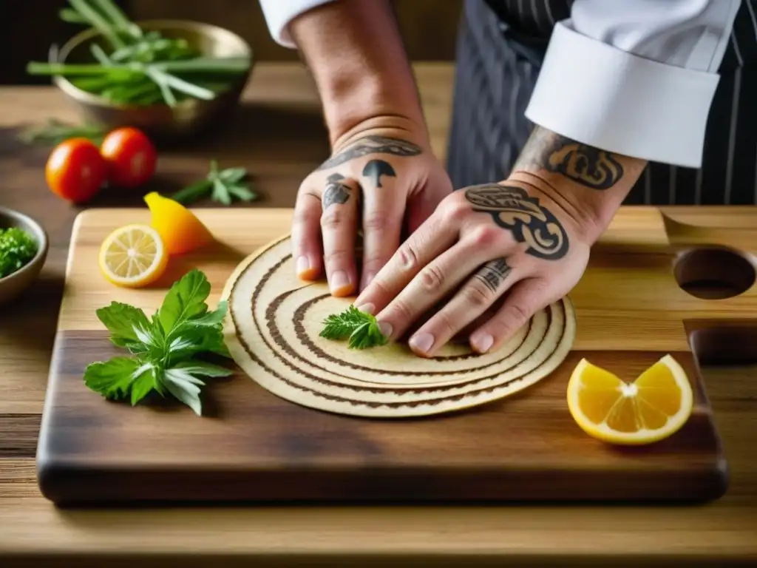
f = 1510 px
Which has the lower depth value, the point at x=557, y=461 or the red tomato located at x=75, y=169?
That would be the point at x=557, y=461.
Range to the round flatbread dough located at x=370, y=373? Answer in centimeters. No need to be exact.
The depth is 93 cm.
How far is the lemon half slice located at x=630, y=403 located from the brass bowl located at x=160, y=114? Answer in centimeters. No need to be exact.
That's roughly 50 cm.
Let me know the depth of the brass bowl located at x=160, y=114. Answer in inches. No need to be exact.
I'd say 48 in.
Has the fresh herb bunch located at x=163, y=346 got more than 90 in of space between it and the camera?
No
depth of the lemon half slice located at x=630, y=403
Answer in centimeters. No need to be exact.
Its depth is about 89 cm.
